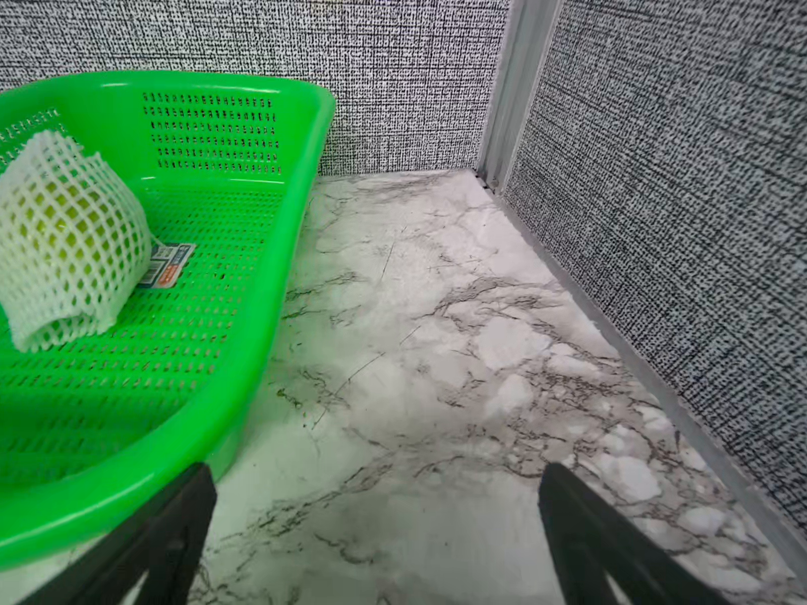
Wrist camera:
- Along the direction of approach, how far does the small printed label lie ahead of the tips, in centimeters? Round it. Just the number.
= 20
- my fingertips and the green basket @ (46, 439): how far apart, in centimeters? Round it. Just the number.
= 20
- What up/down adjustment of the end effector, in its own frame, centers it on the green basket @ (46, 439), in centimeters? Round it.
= down 6
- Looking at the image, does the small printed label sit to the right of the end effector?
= no
